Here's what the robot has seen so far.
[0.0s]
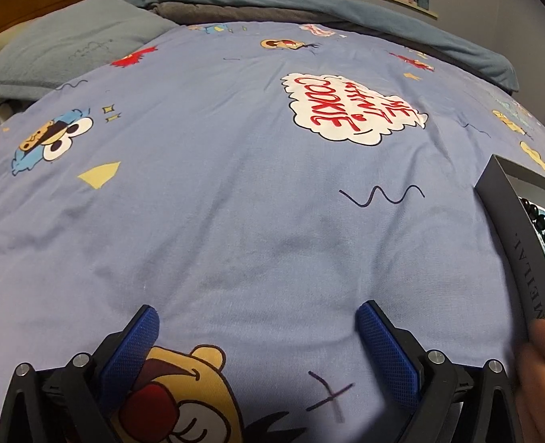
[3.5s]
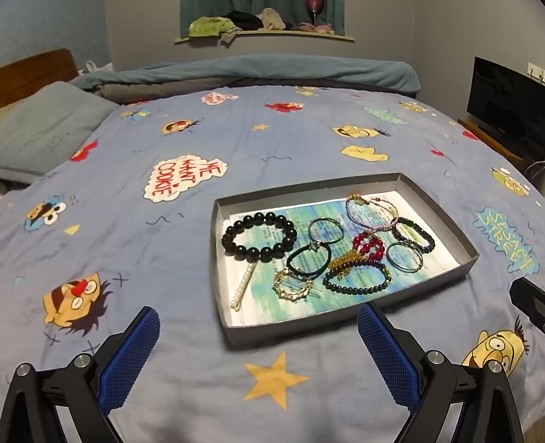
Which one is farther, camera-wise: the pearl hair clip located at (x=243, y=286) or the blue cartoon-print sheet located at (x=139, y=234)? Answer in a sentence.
Depth comparison of the pearl hair clip located at (x=243, y=286) and the blue cartoon-print sheet located at (x=139, y=234): the farther is the blue cartoon-print sheet.
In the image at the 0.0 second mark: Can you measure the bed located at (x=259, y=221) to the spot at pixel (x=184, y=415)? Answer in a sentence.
Going straight from the bed located at (x=259, y=221) to the spot at pixel (x=184, y=415) covers 0.09 metres.
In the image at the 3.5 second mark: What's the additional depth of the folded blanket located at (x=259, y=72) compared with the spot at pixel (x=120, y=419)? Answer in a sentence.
The depth of the folded blanket located at (x=259, y=72) exceeds that of the spot at pixel (x=120, y=419) by 0.89 metres.
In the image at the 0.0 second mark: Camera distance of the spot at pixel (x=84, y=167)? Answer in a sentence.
Along the camera's viewing axis, the spot at pixel (x=84, y=167) is 0.14 metres out.
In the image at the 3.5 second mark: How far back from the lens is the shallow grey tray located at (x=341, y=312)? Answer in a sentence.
The camera sees the shallow grey tray located at (x=341, y=312) at a depth of 0.20 metres.
